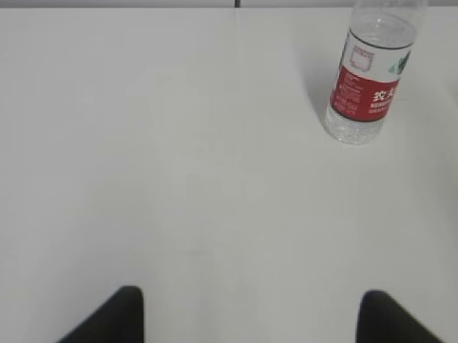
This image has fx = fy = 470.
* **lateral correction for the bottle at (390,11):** right
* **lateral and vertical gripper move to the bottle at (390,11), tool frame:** 4.5 in right, 2.7 in up
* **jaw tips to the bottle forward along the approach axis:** 12.6 in
